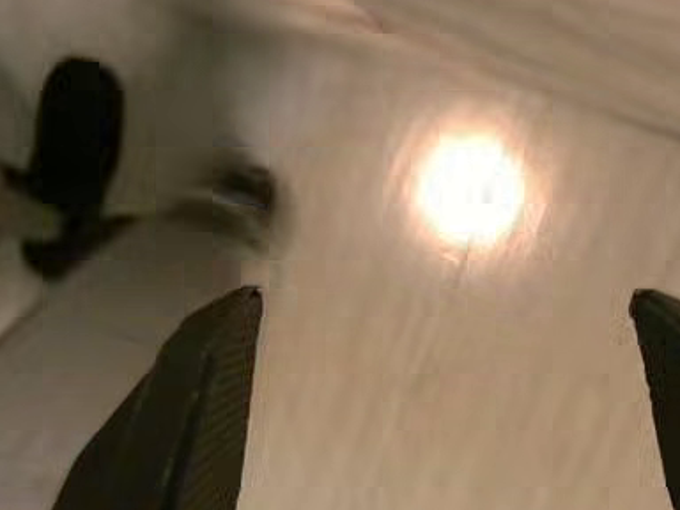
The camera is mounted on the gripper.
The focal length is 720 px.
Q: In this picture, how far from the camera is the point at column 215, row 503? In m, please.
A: 0.085m
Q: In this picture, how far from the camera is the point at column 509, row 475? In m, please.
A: 0.655m
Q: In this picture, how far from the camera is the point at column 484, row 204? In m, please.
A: 0.595m
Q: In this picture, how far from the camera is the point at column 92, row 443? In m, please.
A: 0.082m
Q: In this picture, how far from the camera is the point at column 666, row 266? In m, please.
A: 0.589m
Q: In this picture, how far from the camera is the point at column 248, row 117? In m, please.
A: 0.579m
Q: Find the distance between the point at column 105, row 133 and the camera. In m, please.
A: 0.575m
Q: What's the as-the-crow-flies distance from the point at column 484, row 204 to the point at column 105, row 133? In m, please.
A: 0.312m
